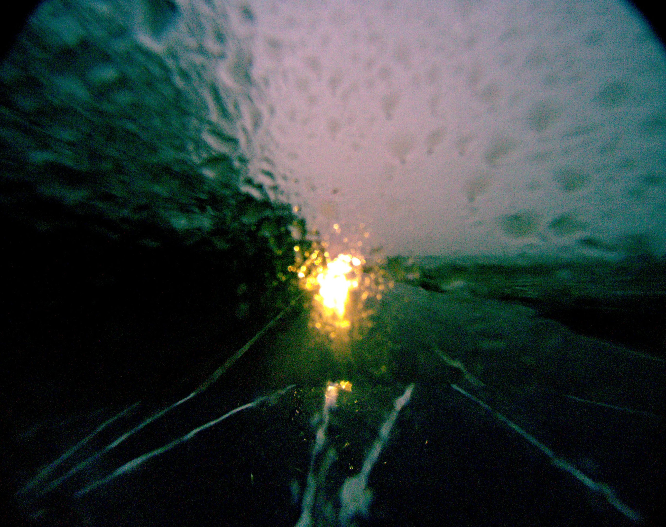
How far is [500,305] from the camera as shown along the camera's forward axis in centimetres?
1123

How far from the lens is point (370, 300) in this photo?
10.5 metres

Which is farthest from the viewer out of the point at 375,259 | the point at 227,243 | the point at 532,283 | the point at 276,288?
the point at 532,283

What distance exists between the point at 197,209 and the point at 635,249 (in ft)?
54.8

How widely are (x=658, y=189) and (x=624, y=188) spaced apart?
0.66 meters

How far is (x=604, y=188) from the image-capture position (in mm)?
7689

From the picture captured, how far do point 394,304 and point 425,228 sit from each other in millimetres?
7146

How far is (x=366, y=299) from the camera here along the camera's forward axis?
10598 mm

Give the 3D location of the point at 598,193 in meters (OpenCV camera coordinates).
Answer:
(8.83, -2.42, 7.82)

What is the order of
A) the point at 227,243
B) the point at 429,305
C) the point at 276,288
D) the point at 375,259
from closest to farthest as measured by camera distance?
1. the point at 375,259
2. the point at 429,305
3. the point at 227,243
4. the point at 276,288

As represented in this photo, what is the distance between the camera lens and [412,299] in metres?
11.0

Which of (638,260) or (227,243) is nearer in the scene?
(638,260)

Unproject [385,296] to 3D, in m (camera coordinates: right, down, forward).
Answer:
(2.57, 1.50, 11.79)

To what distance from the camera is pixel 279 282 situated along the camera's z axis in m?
23.7

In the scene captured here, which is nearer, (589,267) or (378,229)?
(378,229)

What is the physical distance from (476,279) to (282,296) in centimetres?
3267

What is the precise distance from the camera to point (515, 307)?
10.2 m

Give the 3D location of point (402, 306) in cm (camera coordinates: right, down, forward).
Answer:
(261, 153, 891)

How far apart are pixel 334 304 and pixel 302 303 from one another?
58.6 inches

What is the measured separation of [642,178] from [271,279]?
85.0ft

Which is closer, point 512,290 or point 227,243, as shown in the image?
point 227,243

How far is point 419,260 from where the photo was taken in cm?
260

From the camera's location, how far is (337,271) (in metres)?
29.3
